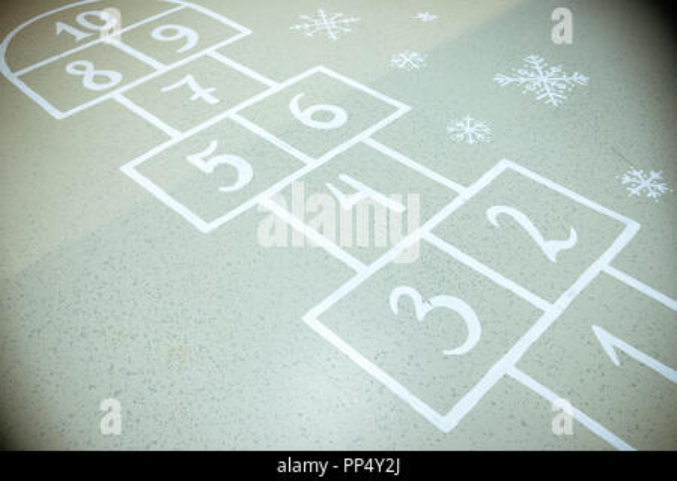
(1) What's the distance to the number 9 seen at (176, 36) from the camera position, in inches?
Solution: 87.0
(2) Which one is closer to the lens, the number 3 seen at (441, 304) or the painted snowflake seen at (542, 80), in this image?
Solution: number 3
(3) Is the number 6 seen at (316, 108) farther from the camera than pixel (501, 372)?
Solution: yes
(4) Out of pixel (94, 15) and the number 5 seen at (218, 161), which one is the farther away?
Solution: pixel (94, 15)
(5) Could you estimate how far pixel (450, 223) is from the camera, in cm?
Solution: 165.3
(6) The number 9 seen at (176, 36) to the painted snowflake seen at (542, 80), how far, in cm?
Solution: 117.3
